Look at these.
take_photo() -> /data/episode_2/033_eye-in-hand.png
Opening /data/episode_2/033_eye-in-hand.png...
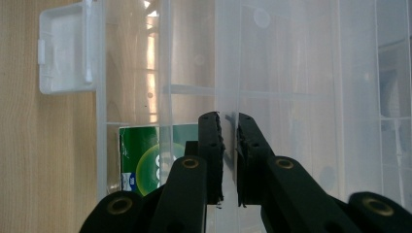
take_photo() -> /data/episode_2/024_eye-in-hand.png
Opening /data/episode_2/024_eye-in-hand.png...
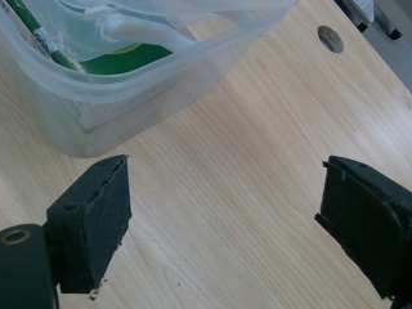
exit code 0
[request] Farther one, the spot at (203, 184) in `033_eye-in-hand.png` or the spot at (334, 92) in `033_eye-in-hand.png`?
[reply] The spot at (334, 92) in `033_eye-in-hand.png`
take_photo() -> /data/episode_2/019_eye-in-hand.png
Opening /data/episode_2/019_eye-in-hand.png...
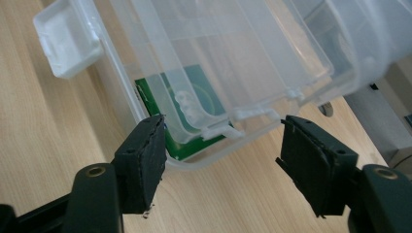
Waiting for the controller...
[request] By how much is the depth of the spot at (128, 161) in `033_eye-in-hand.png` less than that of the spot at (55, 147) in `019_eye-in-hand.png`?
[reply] 4.1 cm
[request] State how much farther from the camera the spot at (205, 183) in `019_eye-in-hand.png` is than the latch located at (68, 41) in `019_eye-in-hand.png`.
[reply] ~7.5 cm
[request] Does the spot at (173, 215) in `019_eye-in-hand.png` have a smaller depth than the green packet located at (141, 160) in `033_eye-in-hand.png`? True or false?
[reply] False
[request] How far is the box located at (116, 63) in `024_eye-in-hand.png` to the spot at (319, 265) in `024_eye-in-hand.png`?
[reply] ~23.7 cm
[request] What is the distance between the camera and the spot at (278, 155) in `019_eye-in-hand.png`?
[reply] ~33.8 cm
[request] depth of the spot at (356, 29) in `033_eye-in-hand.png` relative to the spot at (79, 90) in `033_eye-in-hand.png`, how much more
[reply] ~8.2 cm
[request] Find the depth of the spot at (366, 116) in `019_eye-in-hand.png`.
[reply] ~167.5 cm
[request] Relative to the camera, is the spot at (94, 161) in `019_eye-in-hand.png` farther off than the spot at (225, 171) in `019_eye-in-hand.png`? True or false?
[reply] False
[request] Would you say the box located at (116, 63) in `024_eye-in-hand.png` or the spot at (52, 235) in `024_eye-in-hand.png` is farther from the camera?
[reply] The box located at (116, 63) in `024_eye-in-hand.png`
